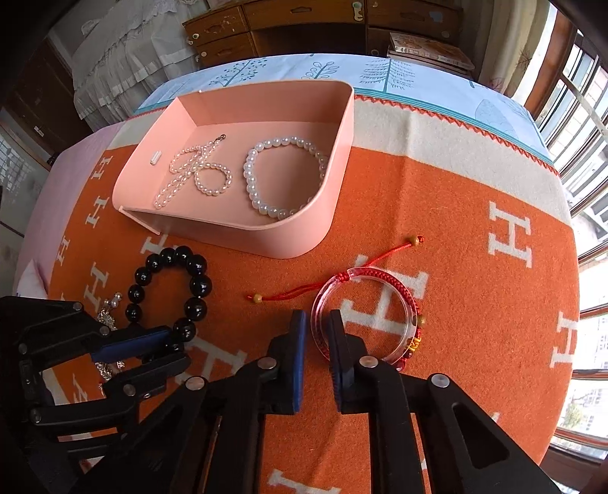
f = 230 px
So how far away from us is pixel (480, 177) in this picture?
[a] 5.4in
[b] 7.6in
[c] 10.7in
[a] 5.4in
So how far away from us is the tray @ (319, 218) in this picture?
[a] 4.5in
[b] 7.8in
[a] 4.5in
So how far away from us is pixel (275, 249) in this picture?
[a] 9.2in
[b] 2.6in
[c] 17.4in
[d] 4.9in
[d] 4.9in
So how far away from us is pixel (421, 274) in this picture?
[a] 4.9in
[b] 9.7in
[a] 4.9in
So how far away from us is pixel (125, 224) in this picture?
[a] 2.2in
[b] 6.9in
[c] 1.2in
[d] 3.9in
[b] 6.9in
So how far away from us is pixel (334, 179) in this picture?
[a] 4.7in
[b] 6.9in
[a] 4.7in
